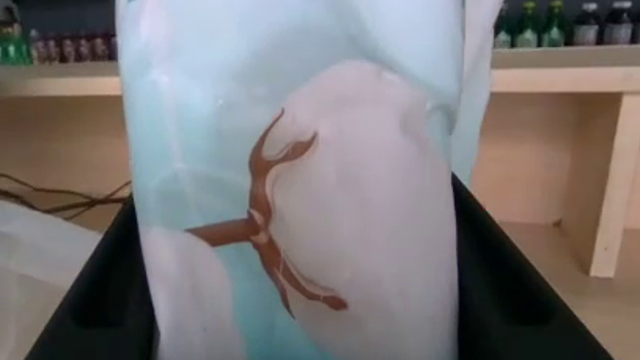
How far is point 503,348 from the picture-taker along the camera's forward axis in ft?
0.26

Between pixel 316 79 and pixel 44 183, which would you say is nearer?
pixel 316 79

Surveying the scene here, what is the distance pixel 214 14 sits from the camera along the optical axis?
8.2 cm

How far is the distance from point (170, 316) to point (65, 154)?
0.64 meters

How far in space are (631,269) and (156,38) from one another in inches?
20.23

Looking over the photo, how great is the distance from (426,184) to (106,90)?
1.640ft

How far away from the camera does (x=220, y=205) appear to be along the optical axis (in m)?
0.08

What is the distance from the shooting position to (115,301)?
0.08 meters

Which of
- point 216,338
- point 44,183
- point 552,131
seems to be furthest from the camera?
point 44,183

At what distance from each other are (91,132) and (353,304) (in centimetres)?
61.7

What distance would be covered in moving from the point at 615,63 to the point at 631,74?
0.02 metres

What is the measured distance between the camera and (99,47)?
2043 mm

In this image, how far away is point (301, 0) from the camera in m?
0.08

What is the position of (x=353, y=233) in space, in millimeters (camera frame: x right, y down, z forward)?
(5, 8, 79)

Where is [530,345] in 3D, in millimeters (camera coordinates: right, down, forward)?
(31, 24, 79)

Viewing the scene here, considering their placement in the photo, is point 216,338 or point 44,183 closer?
point 216,338

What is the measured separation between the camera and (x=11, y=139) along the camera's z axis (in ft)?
2.10

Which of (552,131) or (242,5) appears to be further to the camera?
(552,131)

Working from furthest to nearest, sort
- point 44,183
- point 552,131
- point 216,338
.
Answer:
point 44,183
point 552,131
point 216,338

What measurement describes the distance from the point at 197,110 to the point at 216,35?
0.041 ft

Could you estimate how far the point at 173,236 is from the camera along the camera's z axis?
0.263ft

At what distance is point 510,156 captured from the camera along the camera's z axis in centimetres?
54.6

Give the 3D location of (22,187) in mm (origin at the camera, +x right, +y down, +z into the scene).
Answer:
(-400, 11, 652)
